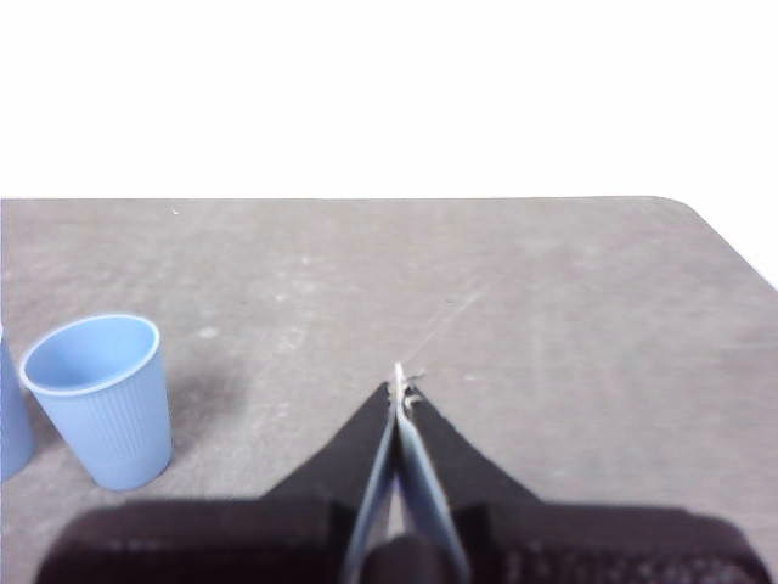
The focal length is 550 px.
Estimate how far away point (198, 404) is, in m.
0.46
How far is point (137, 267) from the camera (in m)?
0.64
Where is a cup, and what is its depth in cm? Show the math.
Pixel: (92, 374)
Opposite edges: (67, 323), (167, 463)
Size in the image = sqrt((167 - 67)^2 + (463 - 323)^2) = 172 px
Physical size: about 11.8 cm
Depth = focal length * physical size / size in the image = 550 * 11.8 / 172 = 37.7 cm
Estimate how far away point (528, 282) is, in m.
0.61
